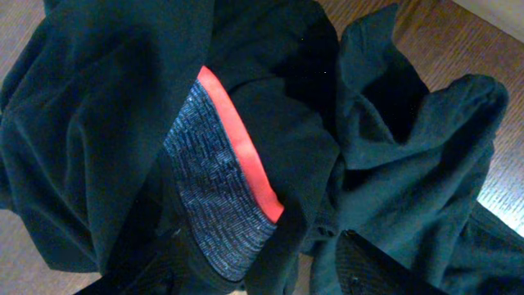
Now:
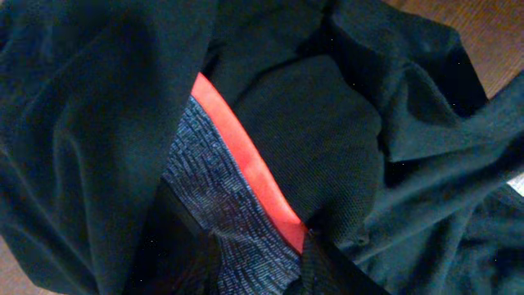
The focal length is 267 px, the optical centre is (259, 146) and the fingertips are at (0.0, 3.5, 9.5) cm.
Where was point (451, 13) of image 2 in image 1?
[438, 55]
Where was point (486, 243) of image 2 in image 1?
[473, 272]
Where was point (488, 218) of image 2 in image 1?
[474, 247]
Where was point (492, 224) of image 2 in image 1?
[478, 254]
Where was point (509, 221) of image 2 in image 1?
[494, 252]
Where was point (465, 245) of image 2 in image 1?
[452, 272]
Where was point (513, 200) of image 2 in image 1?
[500, 230]
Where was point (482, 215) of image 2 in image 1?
[468, 244]
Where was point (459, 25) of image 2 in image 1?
[445, 66]
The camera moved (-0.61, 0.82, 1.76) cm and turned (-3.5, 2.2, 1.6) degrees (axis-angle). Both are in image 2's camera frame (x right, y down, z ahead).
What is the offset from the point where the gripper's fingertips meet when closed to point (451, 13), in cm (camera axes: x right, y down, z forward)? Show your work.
Match in image 1: (438, 55)
Lens distortion: small
Without the rotation = (438, 55) rotated by (3.5, -2.2, -1.6) degrees = (425, 34)
Disparity in x = 425 - 451 = -26 px
Pixels from centre = 425 - 259 = 166 px
Depth = (focal length * move right - pixels from centre * move ahead) / disparity = (267 * (-0.61) - 166 * 1.76) / (-26) = (-162.87 - 292.16) / (-26) = -455.03 / (-26) = 17.5 cm
Right of the camera: about 12.8 cm
Down from the camera: about -8.8 cm
Offset = (right, down, depth) - fingertips = (12.8, -8.8, 17.5) - (0.0, 3.5, 9.5) = (12.8, -12.3, 8.0) cm
Between the fingers? no
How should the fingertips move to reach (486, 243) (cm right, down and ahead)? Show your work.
Match in image 1: (473, 272)
Lens distortion: small
Without the rotation = (473, 272) rotated by (3.5, -2.2, -1.6) degrees = (455, 244)
Disparity in x = 455 - 486 = -31 px
Pixels from centre = 455 - 259 = 196 px
Depth = (focal length * move right - pixels from centre * move ahead) / disparity = (267 * (-0.61) - 196 * 1.76) / (-31) = (-162.87 - 344.96) / (-31) = -507.83 / (-31) = 16.4 cm
Right of the camera: about 14.2 cm
Down from the camera: about 6.1 cm
Offset = (right, down, depth) - fingertips = (14.2, 6.1, 16.4) - (0.0, 3.5, 9.5) = (14.2, 2.6, 6.9) cm
Between the fingers? no
